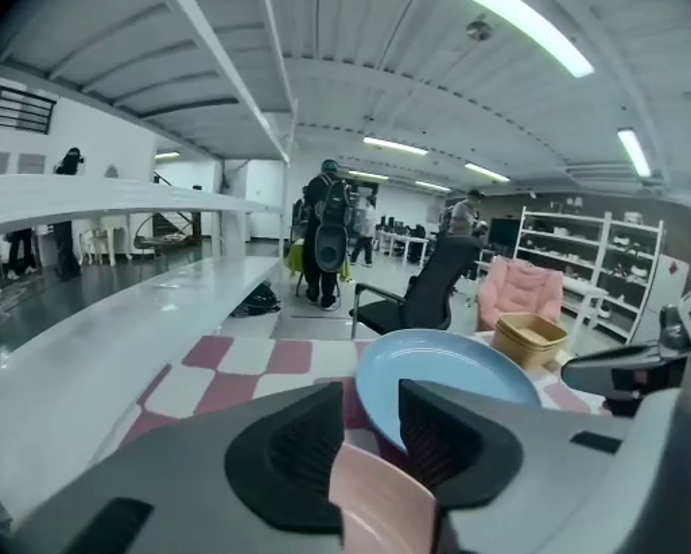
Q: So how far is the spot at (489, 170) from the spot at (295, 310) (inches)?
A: 184.2 inches.
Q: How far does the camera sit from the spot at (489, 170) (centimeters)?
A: 346.4 centimeters.
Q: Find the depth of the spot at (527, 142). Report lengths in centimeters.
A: 227.2 centimeters.
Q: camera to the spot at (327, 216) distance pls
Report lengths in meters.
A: 1.851 meters.
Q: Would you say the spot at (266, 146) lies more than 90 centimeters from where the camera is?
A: Yes.
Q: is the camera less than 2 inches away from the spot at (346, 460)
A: No.
